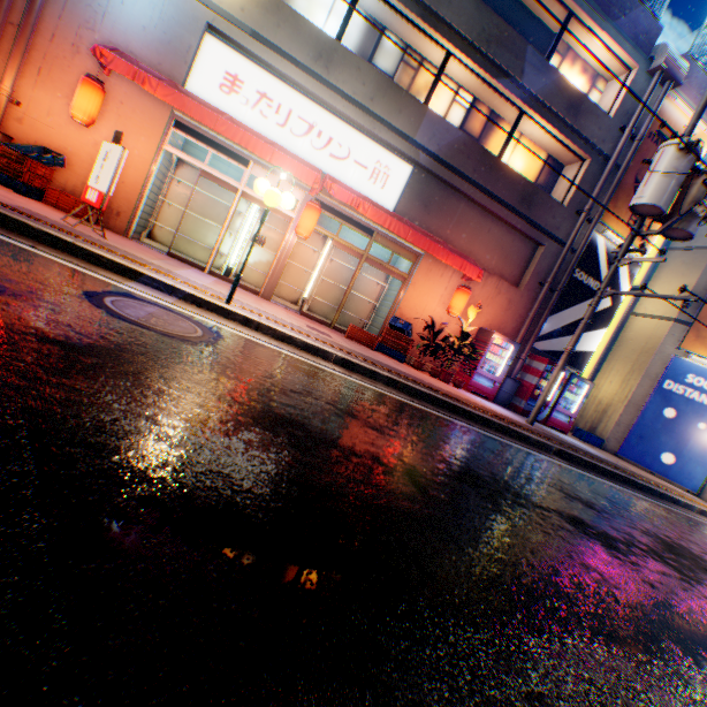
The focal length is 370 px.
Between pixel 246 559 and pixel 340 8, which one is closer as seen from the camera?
pixel 246 559

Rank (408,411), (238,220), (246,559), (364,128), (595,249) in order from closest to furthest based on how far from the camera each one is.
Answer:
1. (246,559)
2. (408,411)
3. (364,128)
4. (238,220)
5. (595,249)

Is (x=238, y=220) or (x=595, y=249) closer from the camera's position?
(x=238, y=220)

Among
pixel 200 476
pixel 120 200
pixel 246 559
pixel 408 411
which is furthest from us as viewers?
pixel 120 200

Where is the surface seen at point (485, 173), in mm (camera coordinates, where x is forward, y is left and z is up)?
(11101, -3963, 5425)

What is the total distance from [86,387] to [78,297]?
2029 millimetres

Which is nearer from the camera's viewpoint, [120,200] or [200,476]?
[200,476]

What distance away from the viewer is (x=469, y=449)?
500 cm

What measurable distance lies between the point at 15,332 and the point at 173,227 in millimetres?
9958

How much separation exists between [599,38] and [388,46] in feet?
21.4

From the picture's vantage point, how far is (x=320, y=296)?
12.6m

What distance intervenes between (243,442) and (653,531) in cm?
623

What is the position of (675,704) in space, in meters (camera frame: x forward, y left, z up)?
(1.79, -1.54, -1.68)

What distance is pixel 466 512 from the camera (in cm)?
286

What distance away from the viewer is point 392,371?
24.9ft

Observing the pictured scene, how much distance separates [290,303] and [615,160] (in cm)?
1129

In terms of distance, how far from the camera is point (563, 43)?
1182 centimetres

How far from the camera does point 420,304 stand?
455 inches

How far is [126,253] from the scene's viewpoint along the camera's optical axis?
20.9ft

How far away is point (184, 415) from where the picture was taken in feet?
7.49

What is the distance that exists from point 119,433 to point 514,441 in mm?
7354

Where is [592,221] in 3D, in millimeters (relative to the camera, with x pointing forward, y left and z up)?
(12115, -7814, 4315)

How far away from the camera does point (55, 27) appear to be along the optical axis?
310 inches
